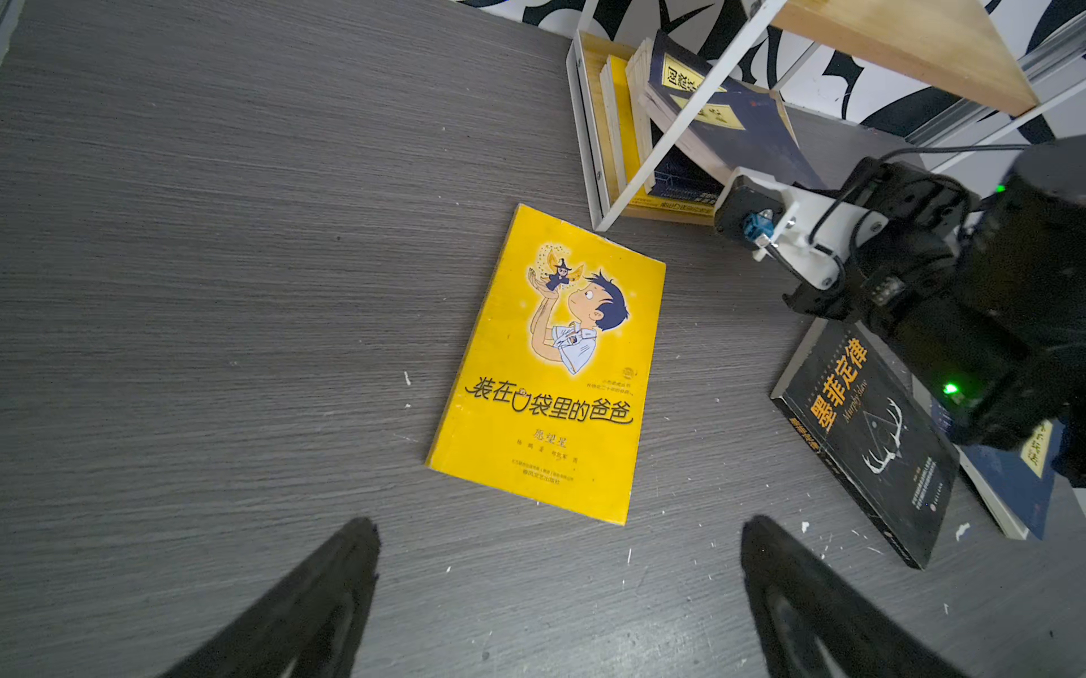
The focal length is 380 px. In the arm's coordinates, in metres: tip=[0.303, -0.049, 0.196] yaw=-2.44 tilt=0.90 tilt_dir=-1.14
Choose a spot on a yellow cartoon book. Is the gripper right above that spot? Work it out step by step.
Yellow cartoon book: at (541, 422)
Going straight down, the gripper lands at: (464, 511)
Offset right in the image ≈ 0.049 m
Offset up in the image ≈ 0.056 m
Image right, in the arm's axes = (cos(yaw), sin(yaw)) = (cos(-2.44), sin(-2.44)) = (-0.764, -0.645)
Image up, in the arm's axes = (-sin(yaw), cos(yaw)) = (0.645, -0.764)
Move = offset right × image right + offset up × image up = 0.049 × (-0.764, -0.645) + 0.056 × (0.645, -0.764) = (-0.001, -0.074) m
Goal = tip + move = (0.303, -0.049) + (-0.001, -0.074) = (0.302, -0.123) m
Distance to move = √((-0.001)² + (-0.074)²) = 0.074 m
Lined up (within 0.02 m)? 0.074 ≥ 0.02, so no
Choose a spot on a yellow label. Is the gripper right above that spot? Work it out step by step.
Yellow label: at (718, 114)
Going straight down, the gripper lands at: (464, 511)
Offset right in the image ≈ 0.200 m
Offset up in the image ≈ 0.325 m
Image right, in the arm's axes = (cos(yaw), sin(yaw)) = (cos(-2.44), sin(-2.44)) = (-0.764, -0.645)
Image up, in the arm's axes = (-sin(yaw), cos(yaw)) = (0.645, -0.764)
Move = offset right × image right + offset up × image up = 0.200 × (-0.764, -0.645) + 0.325 × (0.645, -0.764) = (0.057, -0.377) m
Goal = tip + move = (0.303, -0.049) + (0.057, -0.377) = (0.360, -0.426) m
Distance to move = √(0.057² + (-0.377)²) = 0.381 m
Lined up (within 0.02 m)? 0.381 ≥ 0.02, so no
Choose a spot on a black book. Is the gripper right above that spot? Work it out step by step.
Black book: at (839, 394)
Going straight down, the gripper lands at: (464, 511)
Offset right in the image ≈ 0.373 m
Offset up in the image ≈ 0.099 m
Image right, in the arm's axes = (cos(yaw), sin(yaw)) = (cos(-2.44), sin(-2.44)) = (-0.764, -0.645)
Image up, in the arm's axes = (-sin(yaw), cos(yaw)) = (0.645, -0.764)
Move = offset right × image right + offset up × image up = 0.373 × (-0.764, -0.645) + 0.099 × (0.645, -0.764) = (-0.221, -0.316) m
Goal = tip + move = (0.303, -0.049) + (-0.221, -0.316) = (0.082, -0.365) m
Distance to move = √((-0.221)² + (-0.316)²) = 0.386 m
Lined up (within 0.02 m)? 0.386 ≥ 0.02, so no
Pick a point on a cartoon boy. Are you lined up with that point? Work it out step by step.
Cartoon boy: at (597, 302)
Going straight down, the gripper lands at: (464, 511)
Offset right in the image ≈ 0.096 m
Offset up in the image ≈ 0.152 m
Image right, in the arm's axes = (cos(yaw), sin(yaw)) = (cos(-2.44), sin(-2.44)) = (-0.764, -0.645)
Image up, in the arm's axes = (-sin(yaw), cos(yaw)) = (0.645, -0.764)
Move = offset right × image right + offset up × image up = 0.096 × (-0.764, -0.645) + 0.152 × (0.645, -0.764) = (0.025, -0.178) m
Goal = tip + move = (0.303, -0.049) + (0.025, -0.178) = (0.328, -0.227) m
Distance to move = √(0.025² + (-0.178)²) = 0.180 m
Lined up (within 0.02 m)? 0.180 ≥ 0.02, so no
